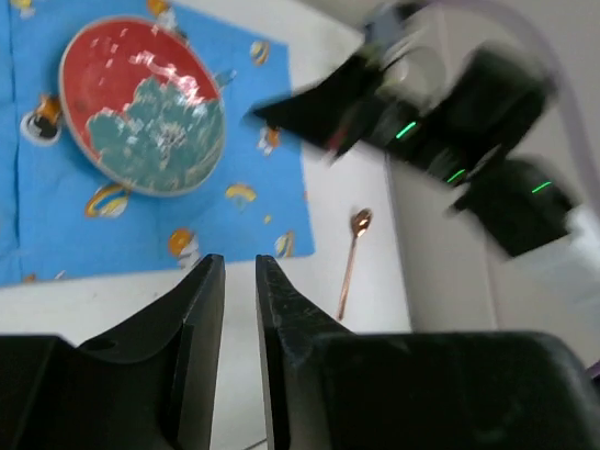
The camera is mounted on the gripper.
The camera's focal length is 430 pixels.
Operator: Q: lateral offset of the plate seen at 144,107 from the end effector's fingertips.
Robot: left 12.5 centimetres
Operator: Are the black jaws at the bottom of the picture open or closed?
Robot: Slightly open
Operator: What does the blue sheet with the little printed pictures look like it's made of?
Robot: Fabric
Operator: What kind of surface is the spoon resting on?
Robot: A white tabletop
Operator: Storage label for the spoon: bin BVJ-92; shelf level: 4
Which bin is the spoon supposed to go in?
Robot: The spoon should go in bin BVJ-92.
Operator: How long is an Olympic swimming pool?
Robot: An Olympic swimming pool is 50 metres long.
